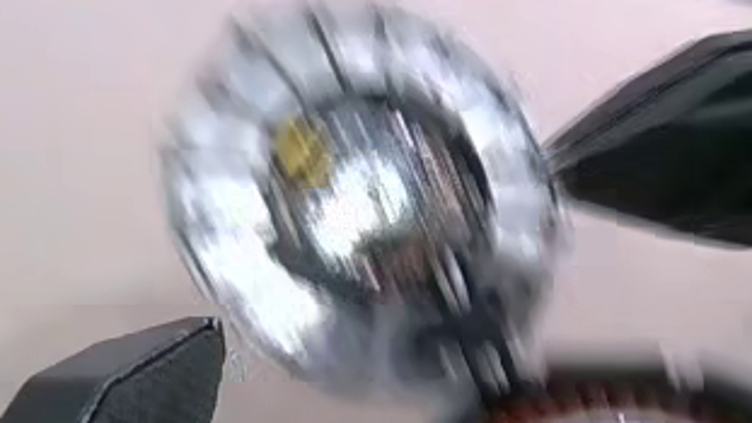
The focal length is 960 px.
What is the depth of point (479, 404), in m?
0.20
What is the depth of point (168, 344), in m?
0.09
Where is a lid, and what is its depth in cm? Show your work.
Location: (361, 199)
Opposite edges: (348, 2), (376, 388)
Size in pixels = sqrt((376 - 348)^2 + (388 - 2)^2) = 387 px
Actual size: about 8.6 cm
Depth = focal length * actual size / size in pixels = 960 * 8.6 / 387 = 21.3 cm
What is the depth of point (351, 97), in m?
0.21
